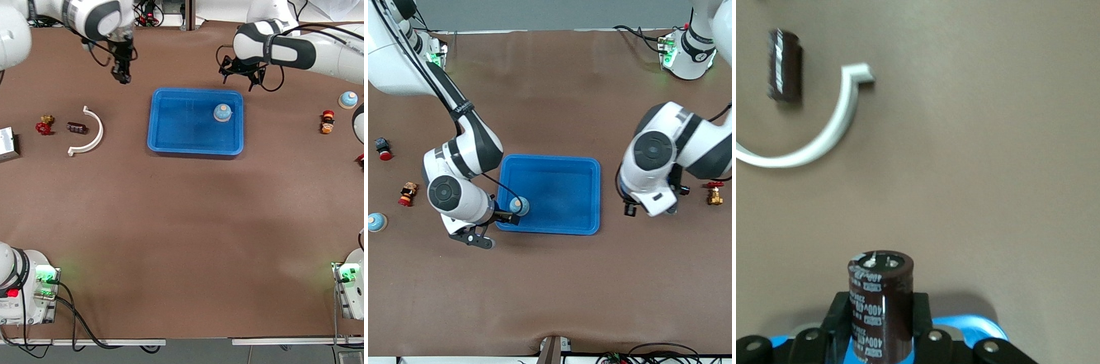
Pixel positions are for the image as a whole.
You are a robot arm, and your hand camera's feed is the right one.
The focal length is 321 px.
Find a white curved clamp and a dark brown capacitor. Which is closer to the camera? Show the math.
White curved clamp: pixel (771, 162), depth ≈ 31.6 cm
Dark brown capacitor: pixel (881, 297), depth ≈ 13.6 cm
Depths: 13.6 < 31.6
Closer to the camera: dark brown capacitor
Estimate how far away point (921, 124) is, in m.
0.322
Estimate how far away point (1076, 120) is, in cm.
30.6
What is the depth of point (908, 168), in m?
0.327
